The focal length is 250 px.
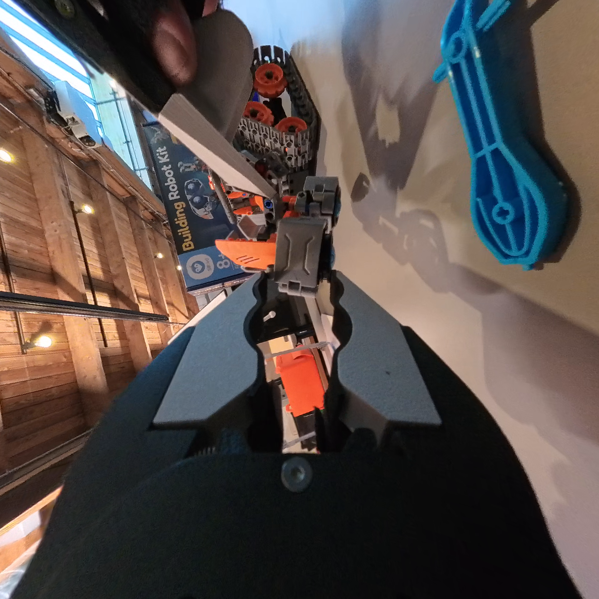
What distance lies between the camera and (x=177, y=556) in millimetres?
40

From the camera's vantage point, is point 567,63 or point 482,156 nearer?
point 567,63

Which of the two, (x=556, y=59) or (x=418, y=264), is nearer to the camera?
(x=556, y=59)

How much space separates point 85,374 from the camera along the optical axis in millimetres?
3165

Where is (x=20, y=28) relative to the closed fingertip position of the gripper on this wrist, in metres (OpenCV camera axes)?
(-4.320, -4.184, 3.743)

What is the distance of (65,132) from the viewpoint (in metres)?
3.609

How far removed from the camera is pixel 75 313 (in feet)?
9.464

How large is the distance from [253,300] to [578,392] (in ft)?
0.409

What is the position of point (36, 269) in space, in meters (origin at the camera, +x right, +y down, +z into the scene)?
(-3.223, -0.373, 3.078)

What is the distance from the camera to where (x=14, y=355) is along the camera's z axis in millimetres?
2532

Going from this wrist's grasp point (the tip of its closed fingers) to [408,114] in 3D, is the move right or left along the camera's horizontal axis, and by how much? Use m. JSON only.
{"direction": "right", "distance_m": 0.056}

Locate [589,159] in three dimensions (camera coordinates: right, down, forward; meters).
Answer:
(0.080, -0.039, 0.069)

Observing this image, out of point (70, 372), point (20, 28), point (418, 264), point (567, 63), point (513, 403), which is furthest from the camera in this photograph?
point (20, 28)

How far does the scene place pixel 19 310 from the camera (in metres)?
2.281

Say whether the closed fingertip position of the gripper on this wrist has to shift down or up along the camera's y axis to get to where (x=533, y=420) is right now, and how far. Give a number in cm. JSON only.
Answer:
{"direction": "down", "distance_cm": 6.9}

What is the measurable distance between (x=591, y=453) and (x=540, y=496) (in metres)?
0.047

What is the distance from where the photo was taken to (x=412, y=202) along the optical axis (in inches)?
5.76

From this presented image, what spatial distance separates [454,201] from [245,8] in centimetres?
49.9

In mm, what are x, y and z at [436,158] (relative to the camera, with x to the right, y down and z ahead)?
(65, -67, 119)

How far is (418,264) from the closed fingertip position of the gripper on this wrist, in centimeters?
7.5

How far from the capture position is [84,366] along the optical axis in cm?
317.6

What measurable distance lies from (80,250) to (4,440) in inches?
115.30

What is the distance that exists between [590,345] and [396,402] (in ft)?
0.238

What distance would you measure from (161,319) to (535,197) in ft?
18.561

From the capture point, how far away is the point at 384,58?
133 millimetres

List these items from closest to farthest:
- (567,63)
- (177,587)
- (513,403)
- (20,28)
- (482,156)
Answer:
(177,587), (567,63), (482,156), (513,403), (20,28)

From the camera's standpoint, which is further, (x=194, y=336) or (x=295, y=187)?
(x=295, y=187)
